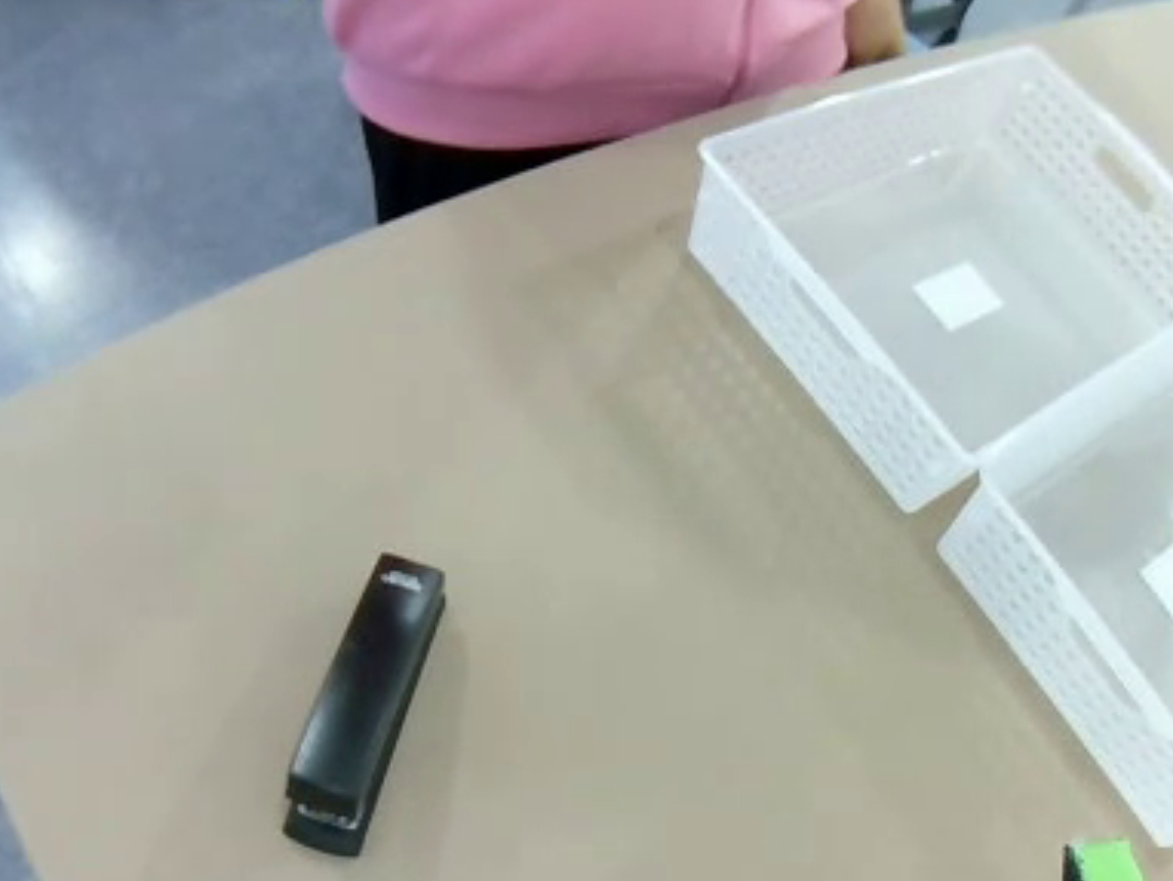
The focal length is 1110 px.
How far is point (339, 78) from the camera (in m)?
1.791
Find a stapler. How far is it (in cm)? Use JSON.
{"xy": [366, 701], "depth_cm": 40.2}
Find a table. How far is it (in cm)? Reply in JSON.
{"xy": [698, 695], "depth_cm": 49.2}
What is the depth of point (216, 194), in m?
1.634
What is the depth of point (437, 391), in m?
0.523
